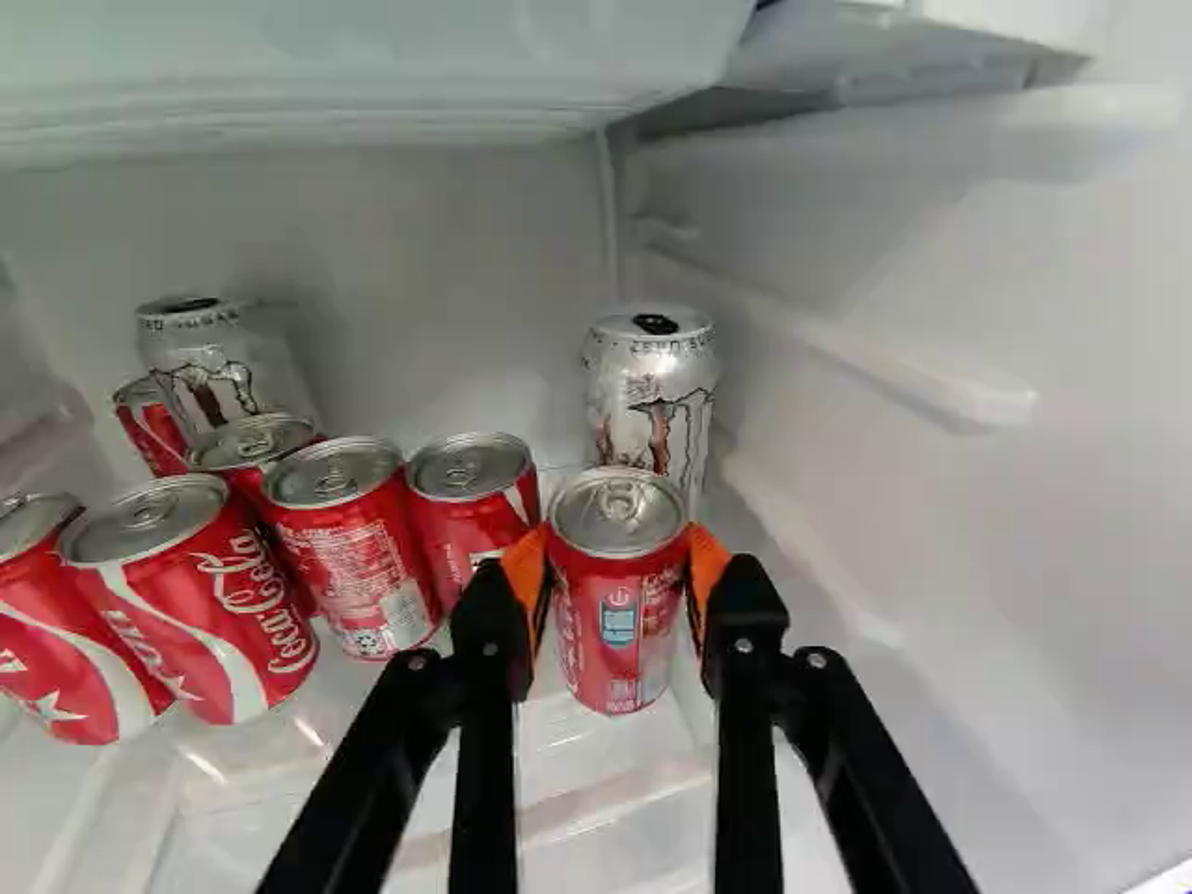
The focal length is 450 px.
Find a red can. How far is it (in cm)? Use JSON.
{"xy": [176, 567], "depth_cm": 15.6}
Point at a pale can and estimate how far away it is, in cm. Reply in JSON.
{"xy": [619, 520], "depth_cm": 16.5}
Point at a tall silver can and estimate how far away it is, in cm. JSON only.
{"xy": [652, 362], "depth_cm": 18.3}
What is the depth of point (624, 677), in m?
0.181
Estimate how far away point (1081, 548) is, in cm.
9.6
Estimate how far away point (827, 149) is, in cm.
14.3
